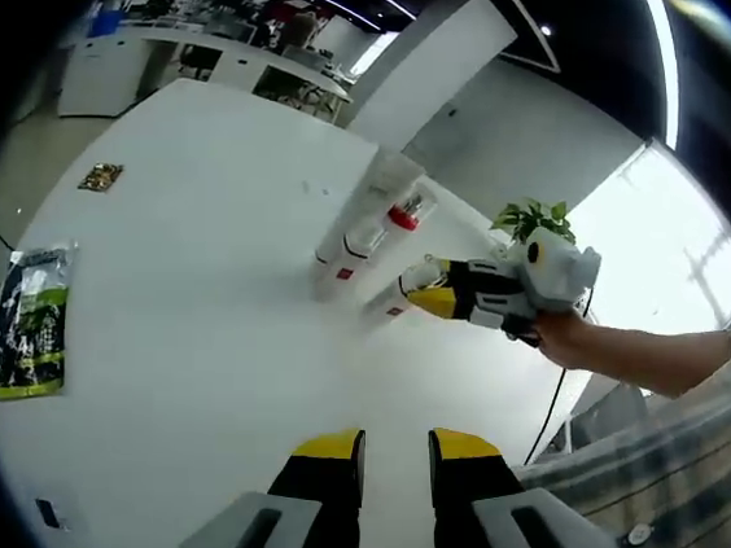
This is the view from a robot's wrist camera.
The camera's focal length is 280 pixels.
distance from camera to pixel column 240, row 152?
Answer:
44.8 cm
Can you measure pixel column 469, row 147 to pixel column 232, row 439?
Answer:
327.3 cm
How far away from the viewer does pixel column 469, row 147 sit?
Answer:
272.9 cm
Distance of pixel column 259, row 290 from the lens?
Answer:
28.4 cm
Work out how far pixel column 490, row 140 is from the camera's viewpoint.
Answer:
253.2 cm
